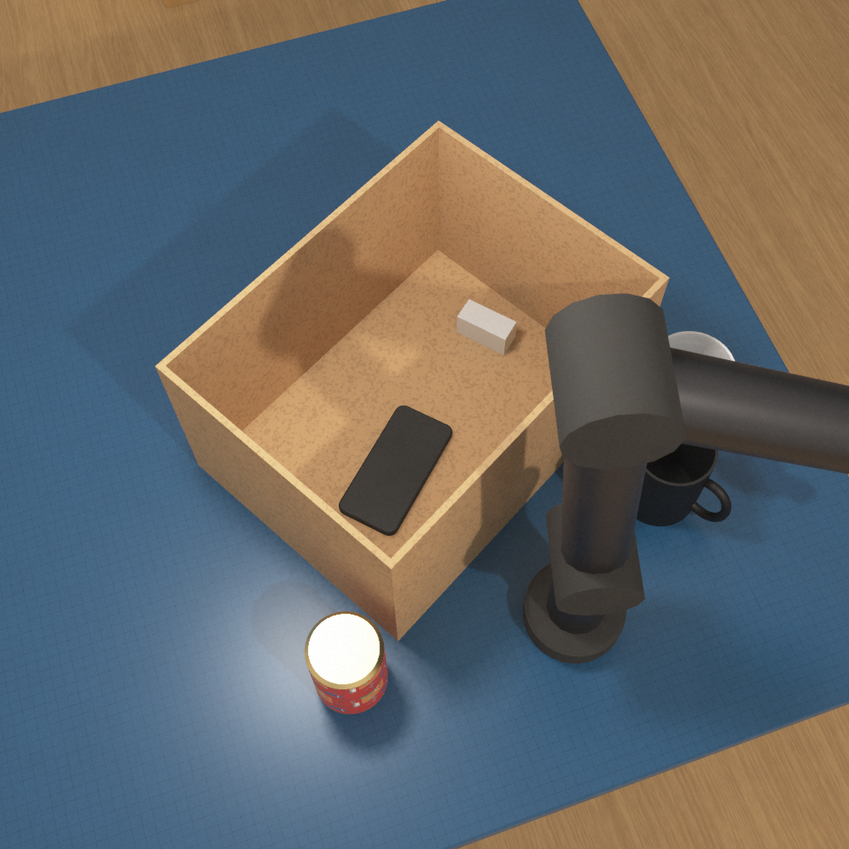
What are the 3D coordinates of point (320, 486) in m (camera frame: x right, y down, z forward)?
(-0.114, 0.068, 1.225)

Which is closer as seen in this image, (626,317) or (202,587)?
(626,317)

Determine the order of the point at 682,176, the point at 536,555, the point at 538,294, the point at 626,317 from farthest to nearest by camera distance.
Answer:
the point at 682,176, the point at 538,294, the point at 536,555, the point at 626,317

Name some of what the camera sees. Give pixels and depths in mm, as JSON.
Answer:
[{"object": "phone", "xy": [396, 470], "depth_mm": 1224}]

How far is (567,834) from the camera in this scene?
174.5 cm

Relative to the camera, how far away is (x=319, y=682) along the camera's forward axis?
102.5cm

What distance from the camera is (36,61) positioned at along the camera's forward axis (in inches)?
97.95

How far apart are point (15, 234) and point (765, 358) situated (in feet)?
3.02

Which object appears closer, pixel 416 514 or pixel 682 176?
pixel 416 514

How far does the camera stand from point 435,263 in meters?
1.36

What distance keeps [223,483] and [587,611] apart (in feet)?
1.41

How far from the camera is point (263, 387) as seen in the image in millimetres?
1231

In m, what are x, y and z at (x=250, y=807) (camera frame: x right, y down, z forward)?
(-0.168, 0.369, 1.075)

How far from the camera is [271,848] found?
3.473ft

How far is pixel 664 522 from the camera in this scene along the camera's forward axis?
3.921 feet

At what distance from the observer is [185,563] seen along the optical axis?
118.8 cm

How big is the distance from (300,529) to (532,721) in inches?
11.79

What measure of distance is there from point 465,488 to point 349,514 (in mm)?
249
